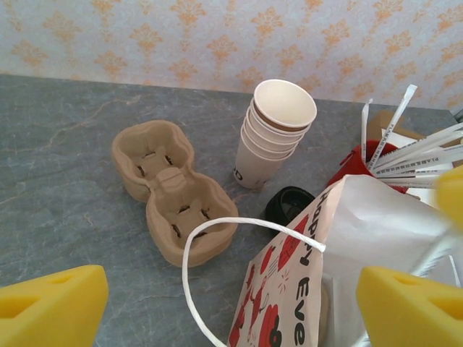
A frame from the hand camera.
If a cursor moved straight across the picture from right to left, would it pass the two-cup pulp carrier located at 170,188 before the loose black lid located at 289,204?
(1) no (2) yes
1
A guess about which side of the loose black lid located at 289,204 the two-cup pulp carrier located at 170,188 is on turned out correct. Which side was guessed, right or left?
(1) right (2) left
2
